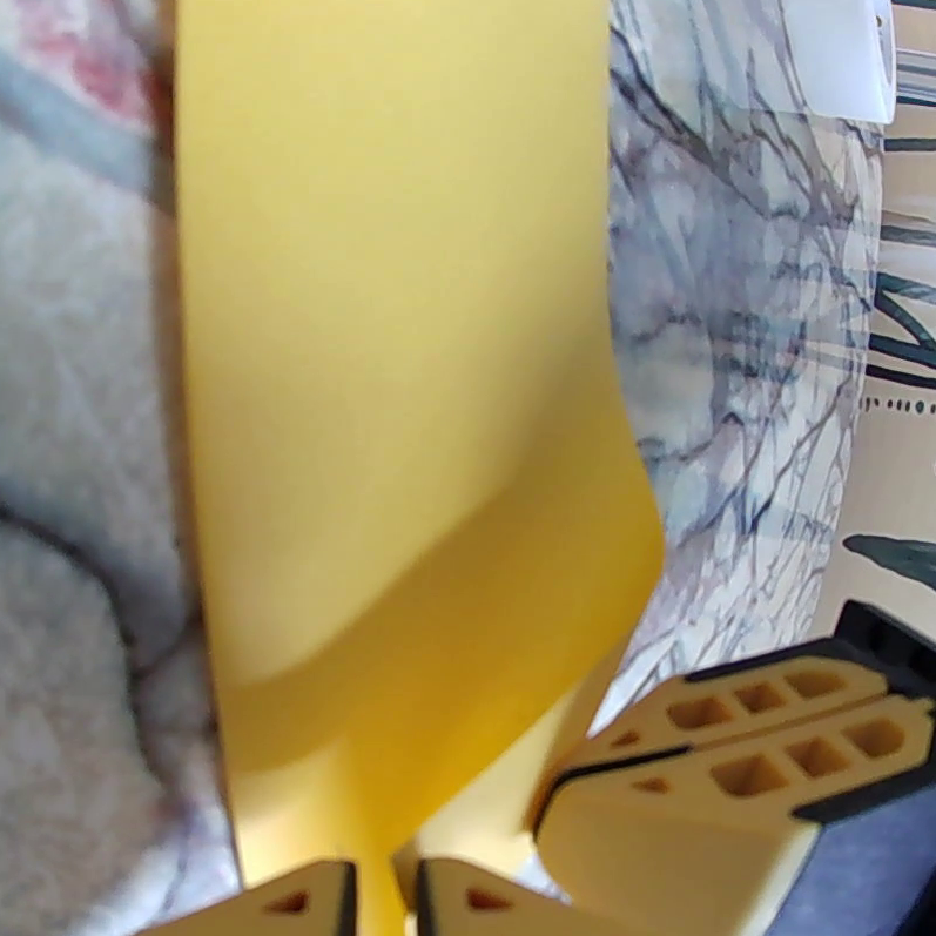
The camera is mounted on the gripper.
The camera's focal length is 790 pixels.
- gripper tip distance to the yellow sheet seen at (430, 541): 0.047 metres
